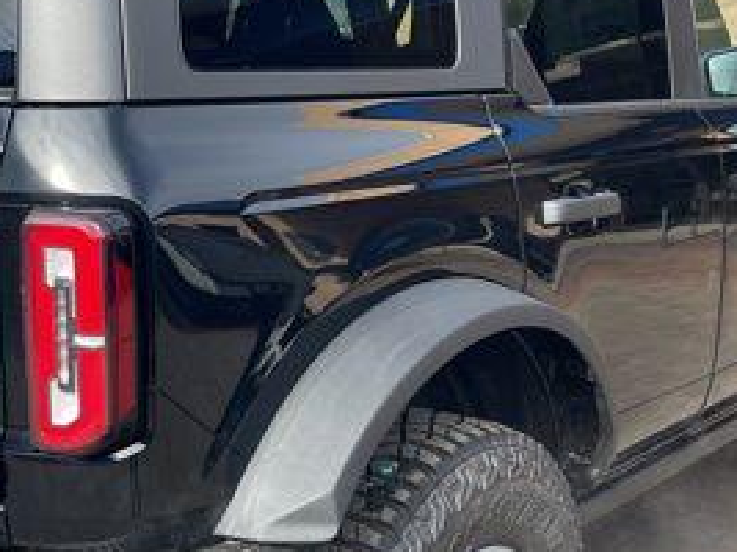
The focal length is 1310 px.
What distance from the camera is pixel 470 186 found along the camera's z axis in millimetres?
2573

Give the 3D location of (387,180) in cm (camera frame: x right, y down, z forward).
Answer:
(3, -17, 236)

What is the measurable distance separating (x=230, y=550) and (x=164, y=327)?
15.2 inches

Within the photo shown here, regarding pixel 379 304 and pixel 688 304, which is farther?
pixel 688 304

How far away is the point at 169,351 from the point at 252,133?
0.40 meters

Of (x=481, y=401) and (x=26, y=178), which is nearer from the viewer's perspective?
(x=26, y=178)

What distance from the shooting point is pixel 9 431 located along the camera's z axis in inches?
77.4

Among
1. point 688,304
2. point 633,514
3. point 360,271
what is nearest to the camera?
point 360,271

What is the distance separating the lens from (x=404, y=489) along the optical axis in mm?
2279

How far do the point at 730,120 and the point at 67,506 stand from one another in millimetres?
2260

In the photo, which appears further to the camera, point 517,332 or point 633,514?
point 633,514

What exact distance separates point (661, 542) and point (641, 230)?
5.33ft

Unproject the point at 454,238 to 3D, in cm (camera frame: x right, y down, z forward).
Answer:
(16, -7, 252)

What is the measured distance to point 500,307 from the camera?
245 cm

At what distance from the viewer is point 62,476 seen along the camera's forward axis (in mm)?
1928

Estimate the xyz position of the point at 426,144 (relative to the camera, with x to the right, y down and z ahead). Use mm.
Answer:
(105, -244, 2488)

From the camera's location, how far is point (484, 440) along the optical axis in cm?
245

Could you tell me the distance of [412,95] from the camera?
2543 mm

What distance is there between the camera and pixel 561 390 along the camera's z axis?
2988 millimetres

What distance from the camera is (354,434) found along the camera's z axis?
2091mm

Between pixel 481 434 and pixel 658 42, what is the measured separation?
1356 millimetres

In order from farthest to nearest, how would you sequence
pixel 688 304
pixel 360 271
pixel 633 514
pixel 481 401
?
1. pixel 633 514
2. pixel 688 304
3. pixel 481 401
4. pixel 360 271

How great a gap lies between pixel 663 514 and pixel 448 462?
253cm
